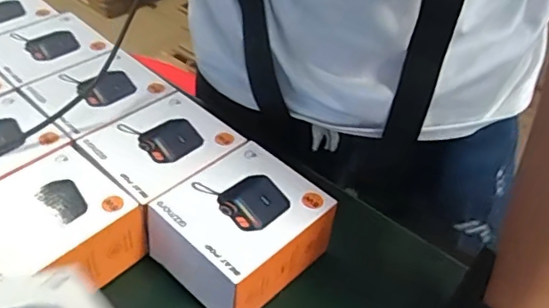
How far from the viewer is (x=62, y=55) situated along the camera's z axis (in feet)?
1.756

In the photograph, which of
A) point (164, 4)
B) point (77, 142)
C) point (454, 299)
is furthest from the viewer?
point (164, 4)

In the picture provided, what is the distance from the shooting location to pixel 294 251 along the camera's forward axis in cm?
41.0

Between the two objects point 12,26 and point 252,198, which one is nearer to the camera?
point 252,198

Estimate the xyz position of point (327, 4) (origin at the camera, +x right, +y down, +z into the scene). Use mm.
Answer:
(42, -118, 425)

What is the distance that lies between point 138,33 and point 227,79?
1716 millimetres

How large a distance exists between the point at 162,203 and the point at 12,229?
10.8 centimetres

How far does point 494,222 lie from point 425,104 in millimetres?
178

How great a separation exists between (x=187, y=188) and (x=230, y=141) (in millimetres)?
67

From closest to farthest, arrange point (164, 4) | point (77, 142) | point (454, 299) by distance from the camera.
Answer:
point (454, 299), point (77, 142), point (164, 4)

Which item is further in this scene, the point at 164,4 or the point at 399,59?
the point at 164,4

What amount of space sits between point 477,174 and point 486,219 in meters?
0.052

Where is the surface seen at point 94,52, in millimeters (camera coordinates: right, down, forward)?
(-186, -104, 547)

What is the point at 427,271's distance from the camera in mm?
427

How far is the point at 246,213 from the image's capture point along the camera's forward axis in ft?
1.329

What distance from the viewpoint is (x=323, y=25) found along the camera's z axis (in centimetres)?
43.1

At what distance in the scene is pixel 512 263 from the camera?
324 millimetres

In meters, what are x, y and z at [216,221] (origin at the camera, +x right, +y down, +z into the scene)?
(-0.043, 0.050, 0.401)

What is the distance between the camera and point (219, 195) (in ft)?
1.369

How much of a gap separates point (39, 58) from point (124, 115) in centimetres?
12.6

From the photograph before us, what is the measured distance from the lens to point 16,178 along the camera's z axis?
1.371 feet

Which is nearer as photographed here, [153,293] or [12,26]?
[153,293]

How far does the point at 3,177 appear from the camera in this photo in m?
0.417
